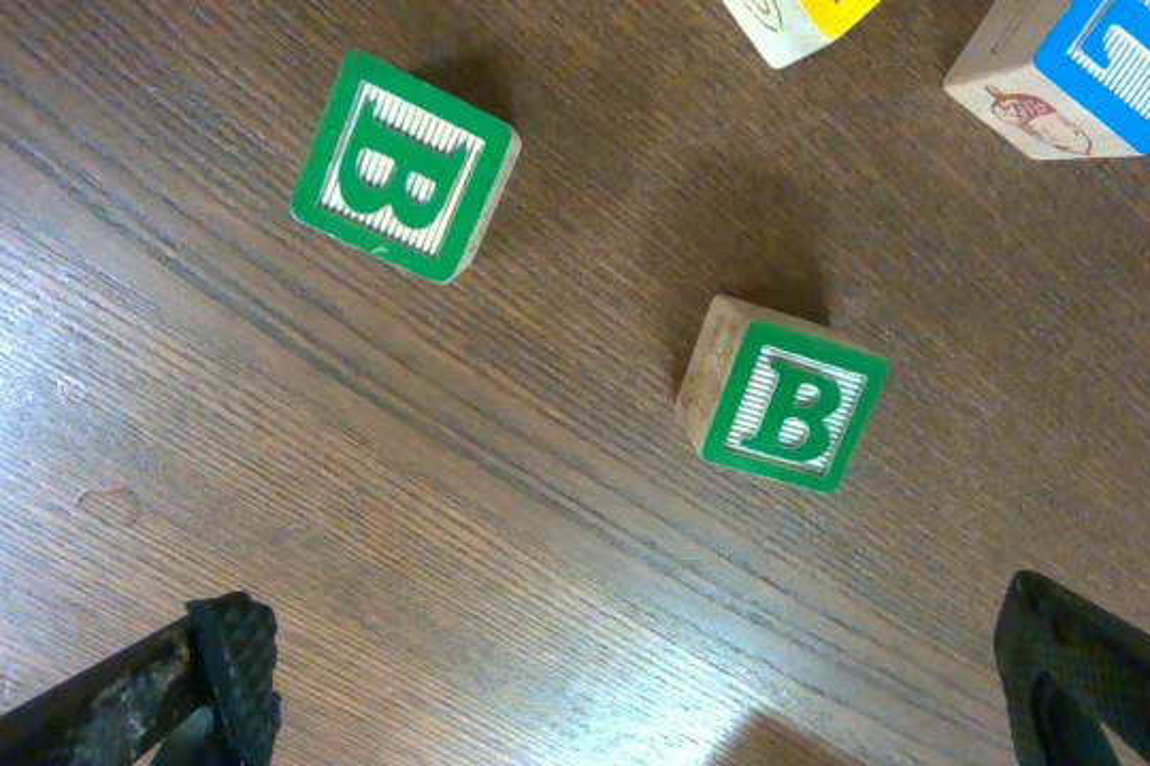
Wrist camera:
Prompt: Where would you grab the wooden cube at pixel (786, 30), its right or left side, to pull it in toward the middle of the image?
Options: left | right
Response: left

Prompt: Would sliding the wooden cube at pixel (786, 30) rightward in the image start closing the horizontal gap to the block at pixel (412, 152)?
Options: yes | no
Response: no

